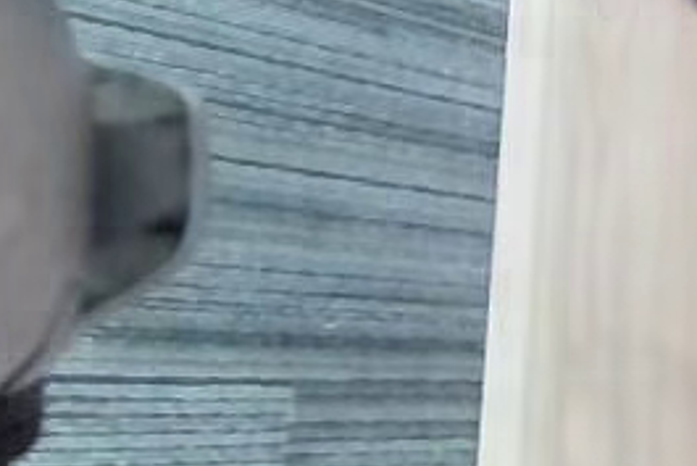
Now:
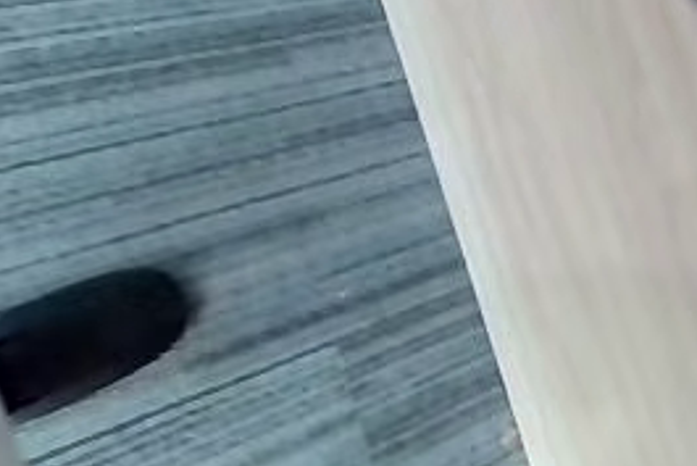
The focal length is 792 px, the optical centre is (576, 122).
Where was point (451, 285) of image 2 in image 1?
[459, 372]
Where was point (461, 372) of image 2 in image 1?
out of view
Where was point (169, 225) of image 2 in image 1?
hidden
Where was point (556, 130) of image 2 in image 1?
[653, 229]
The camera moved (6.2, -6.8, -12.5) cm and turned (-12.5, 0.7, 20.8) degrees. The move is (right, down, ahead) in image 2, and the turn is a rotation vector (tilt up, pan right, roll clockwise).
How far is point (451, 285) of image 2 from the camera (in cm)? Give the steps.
Match in image 1: (459, 372)
Lens distortion: small
Without the rotation = (459, 372) rotated by (12.5, -0.7, -20.8) degrees = (517, 221)
Parallax in x = 517 - 451 = 66 px
Pixels from centre = 517 - 576 = -59 px
Depth = (focal length × move right - pixels from centre × move ahead) / parallax = (792 × 6.2 - (-59) × (-12.5)) / 66 = (4910.4 - 737.5) / 66 = 4172.9 / 66 = 63.2 cm
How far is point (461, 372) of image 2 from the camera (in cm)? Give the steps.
Match in image 1: out of view, so can't triangulate
Depth ≈ 62.9 cm
